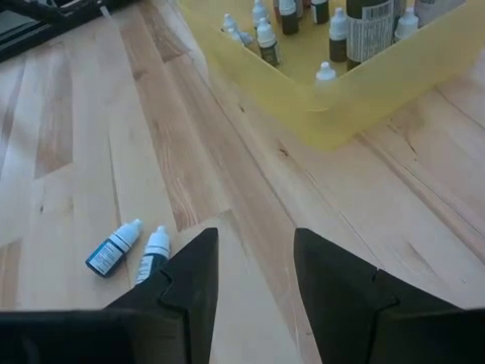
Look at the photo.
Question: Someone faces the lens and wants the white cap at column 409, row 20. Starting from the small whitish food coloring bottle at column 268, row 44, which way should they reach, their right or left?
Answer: Left

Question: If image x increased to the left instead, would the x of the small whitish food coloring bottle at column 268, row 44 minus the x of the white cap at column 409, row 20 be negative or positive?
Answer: Positive

